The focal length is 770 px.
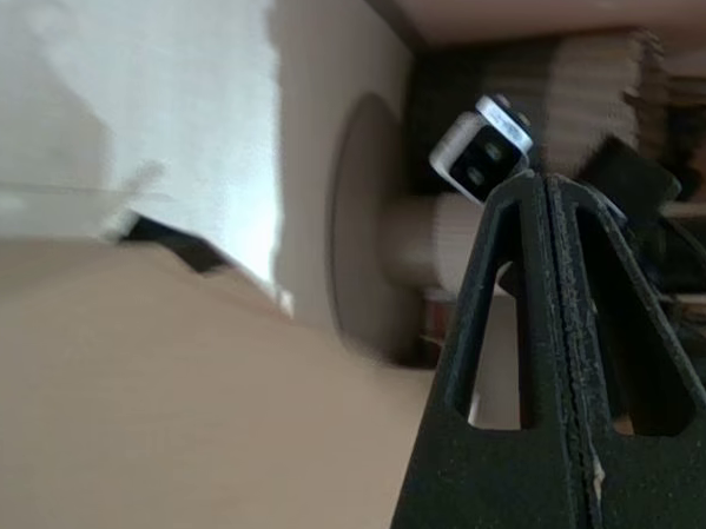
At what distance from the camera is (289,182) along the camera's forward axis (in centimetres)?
84.1

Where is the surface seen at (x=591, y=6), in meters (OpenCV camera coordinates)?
(0.319, -0.348, 0.982)

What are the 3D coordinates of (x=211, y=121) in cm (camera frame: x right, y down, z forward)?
(-11.9, -12.3, 68.1)

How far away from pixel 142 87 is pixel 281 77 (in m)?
0.243

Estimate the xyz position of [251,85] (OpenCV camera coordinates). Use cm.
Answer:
(-9.3, -17.0, 74.4)

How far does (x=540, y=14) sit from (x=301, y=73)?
0.390 meters

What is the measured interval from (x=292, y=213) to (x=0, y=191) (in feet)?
1.348

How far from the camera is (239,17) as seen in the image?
70.9cm

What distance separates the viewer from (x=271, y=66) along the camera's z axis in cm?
77.8

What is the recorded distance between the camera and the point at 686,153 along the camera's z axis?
4.345 ft

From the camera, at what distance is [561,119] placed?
111.1 cm

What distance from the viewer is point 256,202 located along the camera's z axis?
773 mm

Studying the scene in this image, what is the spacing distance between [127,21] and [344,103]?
0.446 meters

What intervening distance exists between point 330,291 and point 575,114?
45.5 cm

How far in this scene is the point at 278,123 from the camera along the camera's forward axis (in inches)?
31.72

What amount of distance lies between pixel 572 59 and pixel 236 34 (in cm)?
59.3

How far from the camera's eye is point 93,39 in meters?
0.529

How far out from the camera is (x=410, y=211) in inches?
43.69
